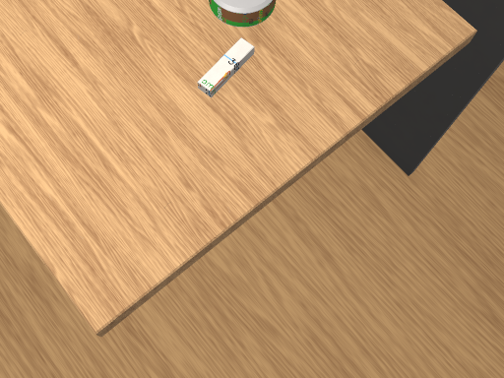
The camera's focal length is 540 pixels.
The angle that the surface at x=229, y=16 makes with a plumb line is 1°.
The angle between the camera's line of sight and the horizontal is 69°.
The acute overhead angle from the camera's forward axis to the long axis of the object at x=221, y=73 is 34°.
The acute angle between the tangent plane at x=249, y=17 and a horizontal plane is 89°.
